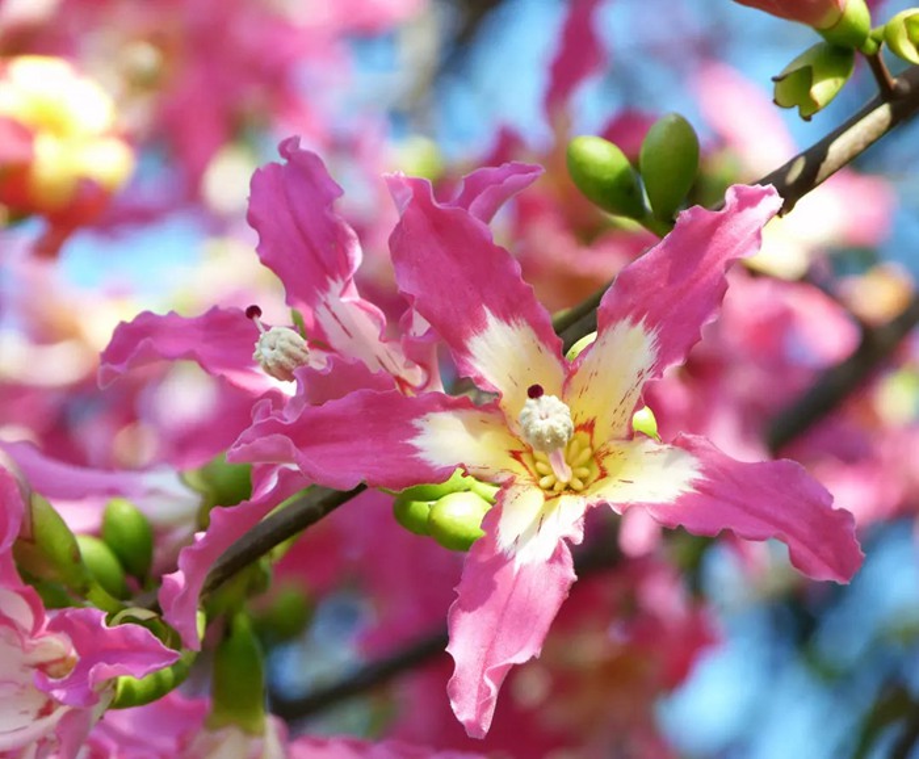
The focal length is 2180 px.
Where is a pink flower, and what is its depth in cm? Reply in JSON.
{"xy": [557, 424], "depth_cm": 43.3}
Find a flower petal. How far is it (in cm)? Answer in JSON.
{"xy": [320, 259], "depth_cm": 46.1}
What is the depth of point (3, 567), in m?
0.44
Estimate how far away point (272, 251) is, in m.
0.46
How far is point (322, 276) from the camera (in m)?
0.46
